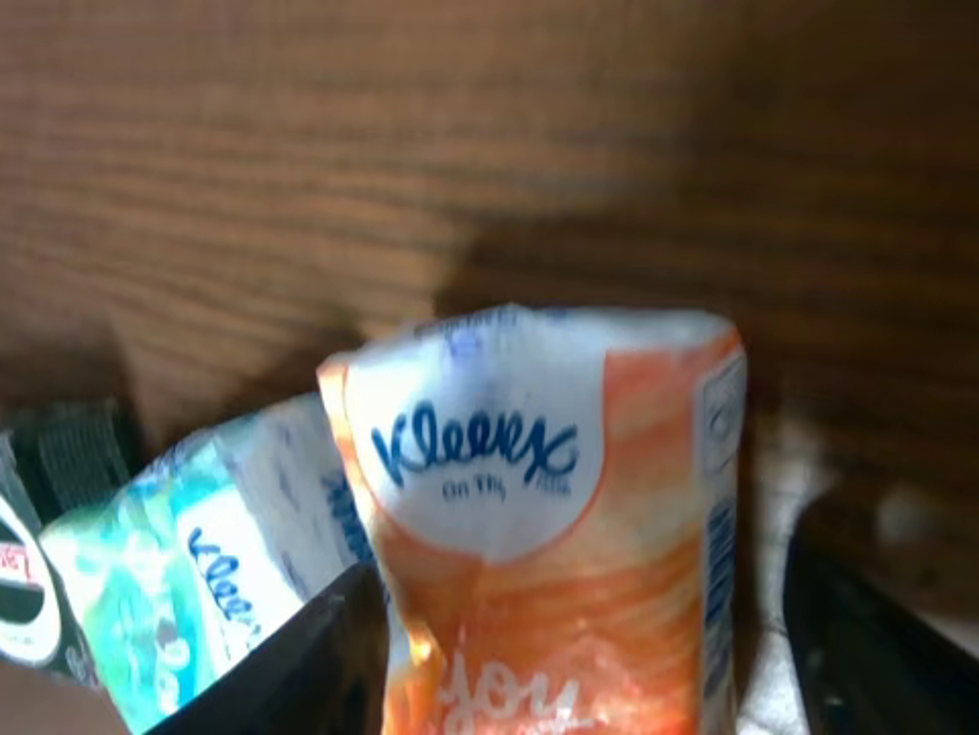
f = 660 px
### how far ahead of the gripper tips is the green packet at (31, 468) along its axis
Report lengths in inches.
around 1.8 inches

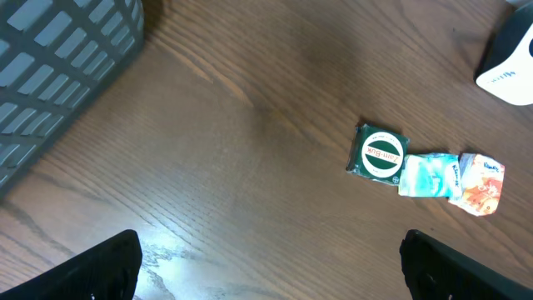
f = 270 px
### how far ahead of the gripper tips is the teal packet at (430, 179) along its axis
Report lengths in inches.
around 8.4 inches

